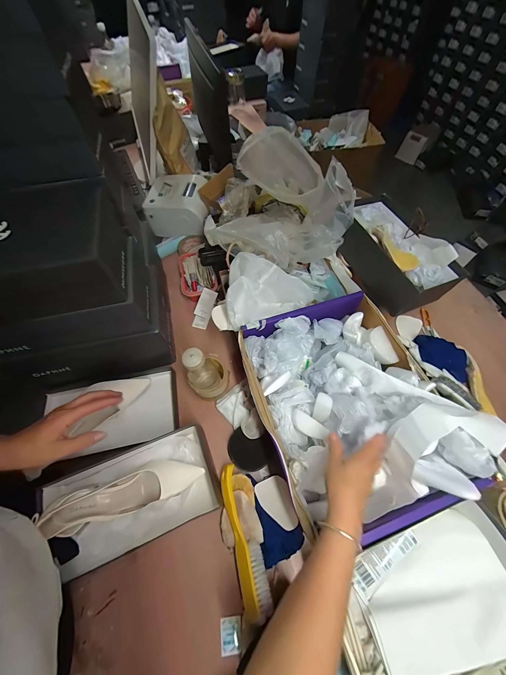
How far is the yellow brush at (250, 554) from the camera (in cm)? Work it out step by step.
Edge pixels: (230, 463), (262, 623)
Real size parallel to the image plane ≈ 30.0 cm
Size in the image = √((262 - 230)² + (623 - 463)²) = 163 px
Focal length ≈ 250 px
Depth = focal length × real size / size in the image = 250 × 30.0 / 163 = 46.0 cm
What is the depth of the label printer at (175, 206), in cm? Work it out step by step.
Edge pixels: (142, 207), (206, 207)
Real size parallel to the image plane ≈ 21.3 cm
Size in the image = 206 - 142 = 64 px
Depth = focal length × real size / size in the image = 250 × 21.3 / 64 = 83.2 cm
